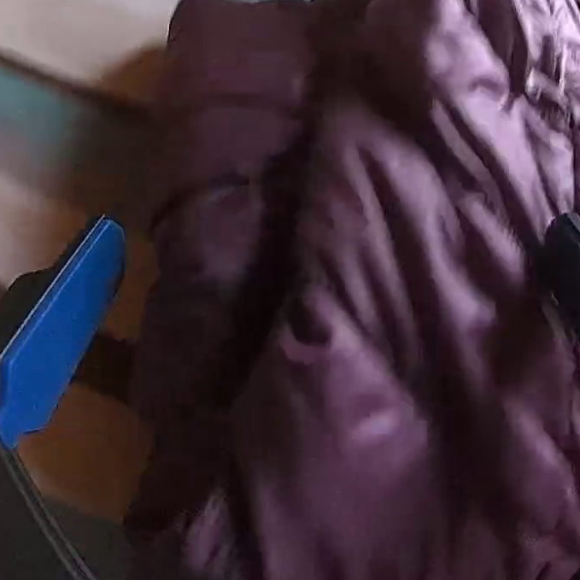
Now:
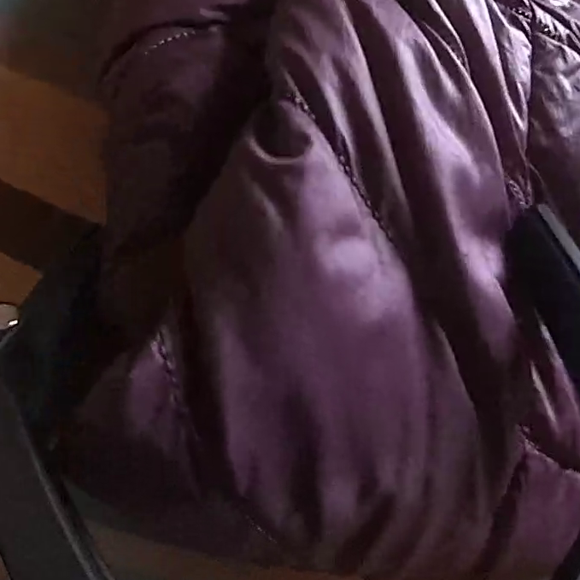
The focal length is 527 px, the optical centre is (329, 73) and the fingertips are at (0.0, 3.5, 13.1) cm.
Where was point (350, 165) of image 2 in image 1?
[376, 338]
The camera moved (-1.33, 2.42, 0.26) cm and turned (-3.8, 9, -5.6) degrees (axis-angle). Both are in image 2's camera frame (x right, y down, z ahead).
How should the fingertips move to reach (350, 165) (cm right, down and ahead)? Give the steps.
In image 1: (376, 338)
Lens distortion: too large to triangulate
Depth by eye ≈ 9.4 cm
Right of the camera = (x − centre x) × depth ÷ focal length = (350 − 329) × 9.4 ÷ 527 = 0.4 cm
Down from the camera = (y − centre y) × depth ÷ focal length = (165 − 73) × 9.4 ÷ 527 = 1.6 cm
Offset = (right, down, depth) − fingertips = (0.4, 1.6, 9.4) − (0.0, 3.5, 13.1) = (0.4, -1.9, -3.7) cm
Between the fingers? no
